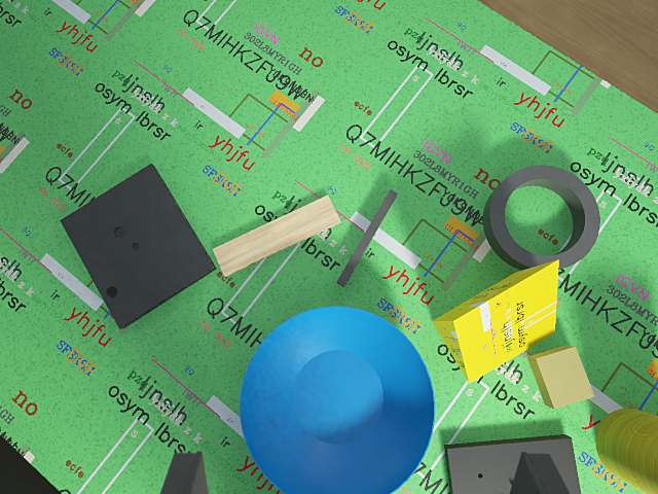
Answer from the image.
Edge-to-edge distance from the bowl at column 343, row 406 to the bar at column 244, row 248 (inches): 3
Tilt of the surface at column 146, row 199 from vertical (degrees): 90
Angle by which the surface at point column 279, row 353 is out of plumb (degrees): 44
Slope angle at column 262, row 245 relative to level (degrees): 0
